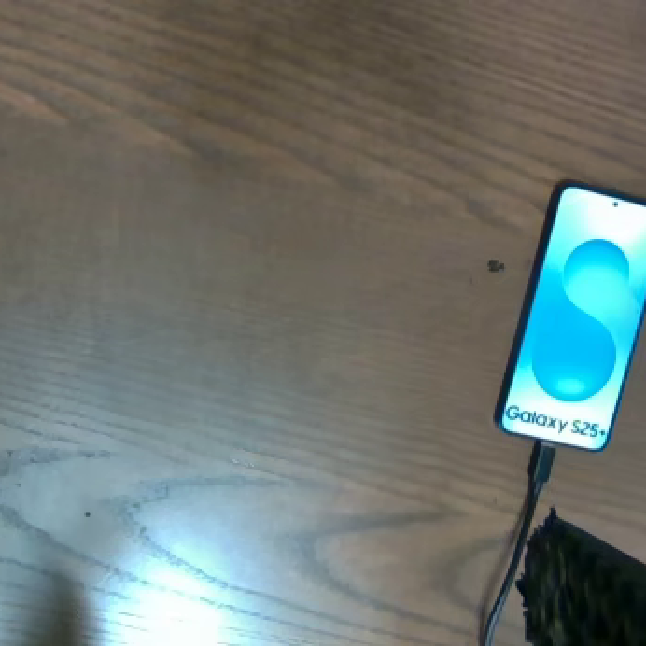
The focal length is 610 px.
**Tell me if the phone is wider than 0.1 metres. (yes/no)**
no

**Give the true size of the phone along its longest axis. [metres]**
It's about 0.160 metres long.

